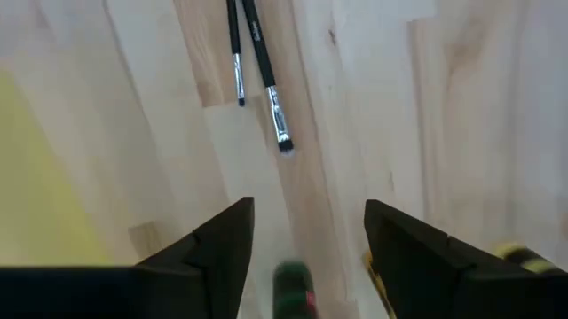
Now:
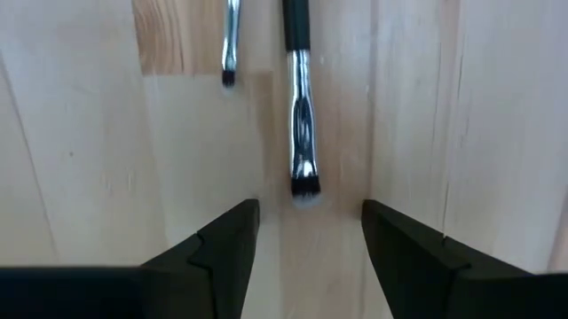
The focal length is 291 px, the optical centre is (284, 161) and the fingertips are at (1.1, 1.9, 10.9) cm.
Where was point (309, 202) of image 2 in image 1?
[289, 153]
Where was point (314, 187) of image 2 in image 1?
[290, 146]
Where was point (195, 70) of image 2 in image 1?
[226, 101]
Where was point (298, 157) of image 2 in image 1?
[279, 133]
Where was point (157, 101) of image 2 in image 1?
[211, 119]
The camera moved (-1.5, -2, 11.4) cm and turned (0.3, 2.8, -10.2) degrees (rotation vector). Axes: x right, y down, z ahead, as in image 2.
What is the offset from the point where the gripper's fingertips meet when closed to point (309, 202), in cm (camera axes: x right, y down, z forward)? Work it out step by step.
Match in image 1: (289, 153)
Lens distortion: small
Without the rotation = (289, 153) rotated by (-0.3, -2.8, 10.2) degrees = (276, 154)
Parallax in y = 154 - 202 = -48 px
Pixels from centre = 154 - 161 = -7 px
Depth = (focal length * move down - pixels from centre * move ahead) / parallax = (291 * (-2) - (-7) * 11.4) / (-48) = (-582 - (-79.8)) / (-48) = -502.2 / (-48) = 10.5 cm
Right of the camera = (x - centre x) * depth / focal length = (309 - 284) * 10.5 / 291 = 0.9 cm
Down from the camera = (y - centre y) * depth / focal length = (202 - 161) * 10.5 / 291 = 1.5 cm
Offset = (right, down, depth) - fingertips = (0.9, 1.5, 10.5) - (1.1, 1.9, 10.9) = (-0.2, -0.4, -0.4) cm
Is that point where the fingertips would close? yes
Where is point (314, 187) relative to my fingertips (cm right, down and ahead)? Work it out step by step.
Match in image 1: (290, 146)
Lens distortion: small
Without the rotation = (290, 146) rotated by (-0.3, -2.8, 10.2) degrees = (278, 148)
Parallax in y = 148 - 187 = -39 px
Pixels from centre = 148 - 161 = -13 px
Depth = (focal length * move down - pixels from centre * move ahead) / parallax = (291 * (-2) - (-13) * 11.4) / (-39) = (-582 - (-148.2)) / (-39) = -433.8 / (-39) = 11.1 cm
Right of the camera = (x - centre x) * depth / focal length = (314 - 284) * 11.1 / 291 = 1.1 cm
Down from the camera = (y - centre y) * depth / focal length = (187 - 161) * 11.1 / 291 = 1.0 cm
Offset = (right, down, depth) - fingertips = (1.1, 1.0, 11.1) - (1.1, 1.9, 10.9) = (0.0, -0.9, 0.2) cm
Is that point where the fingertips would close? yes
